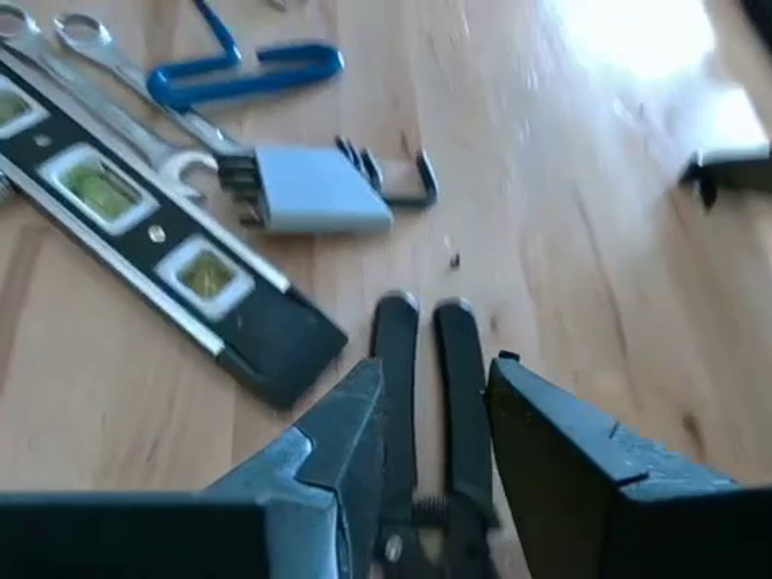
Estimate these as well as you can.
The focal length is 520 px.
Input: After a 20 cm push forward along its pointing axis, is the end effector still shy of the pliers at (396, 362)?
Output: no
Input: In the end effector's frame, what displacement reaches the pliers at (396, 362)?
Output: 0.9 cm to the left, 4.4 cm down, 8.9 cm forward
